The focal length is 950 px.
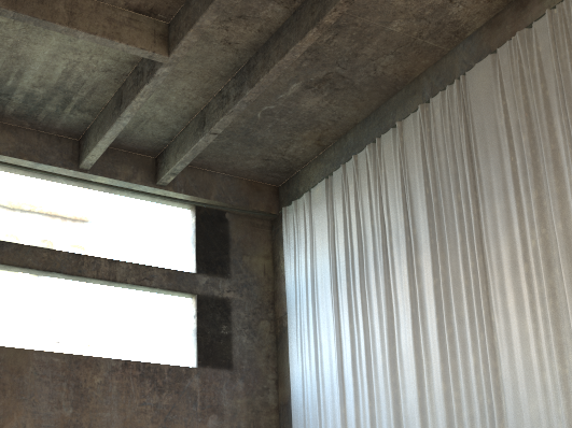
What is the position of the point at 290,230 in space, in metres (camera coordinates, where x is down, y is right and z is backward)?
(0.32, 0.08, -17.59)

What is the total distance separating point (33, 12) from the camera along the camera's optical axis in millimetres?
12693

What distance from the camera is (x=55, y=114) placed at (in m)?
15.9

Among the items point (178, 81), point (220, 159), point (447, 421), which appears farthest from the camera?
point (220, 159)

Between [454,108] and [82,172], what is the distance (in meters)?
6.48

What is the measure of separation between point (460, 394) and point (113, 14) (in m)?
7.01

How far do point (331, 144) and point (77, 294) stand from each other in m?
28.1

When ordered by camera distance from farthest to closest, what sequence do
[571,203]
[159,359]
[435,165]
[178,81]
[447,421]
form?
[159,359] → [178,81] → [435,165] → [447,421] → [571,203]

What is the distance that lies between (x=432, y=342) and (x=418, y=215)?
2.01 meters

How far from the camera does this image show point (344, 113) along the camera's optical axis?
1620 cm

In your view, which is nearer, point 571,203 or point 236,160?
point 571,203

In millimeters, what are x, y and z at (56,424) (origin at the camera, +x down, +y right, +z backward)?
(3331, -3639, -14826)

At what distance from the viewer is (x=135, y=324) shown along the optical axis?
4338cm

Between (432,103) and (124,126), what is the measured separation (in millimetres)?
4818

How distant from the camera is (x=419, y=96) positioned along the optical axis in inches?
595

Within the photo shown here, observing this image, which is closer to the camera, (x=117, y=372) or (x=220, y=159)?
(x=117, y=372)

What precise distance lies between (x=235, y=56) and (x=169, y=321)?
2994 centimetres

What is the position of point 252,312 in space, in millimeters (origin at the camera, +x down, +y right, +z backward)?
(1836, -622, -17565)

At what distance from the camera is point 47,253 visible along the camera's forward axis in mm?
15907

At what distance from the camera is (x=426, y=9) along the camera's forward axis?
1370 centimetres

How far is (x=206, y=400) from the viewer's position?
16.4m

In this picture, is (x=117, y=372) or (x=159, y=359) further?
(x=159, y=359)

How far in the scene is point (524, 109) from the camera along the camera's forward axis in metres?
12.7
